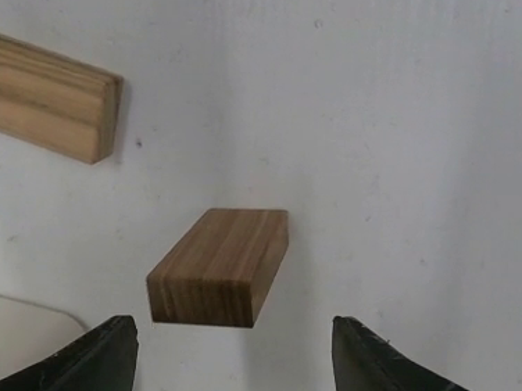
Along the approach direction, how far is the small tan block past the fingertips?
Options: 27 mm | 115 mm | 13 mm | 56 mm
-> 13 mm
Quick one: lateral offset from the jaws to the small tan block? Use millimeters.
-> 2 mm to the left
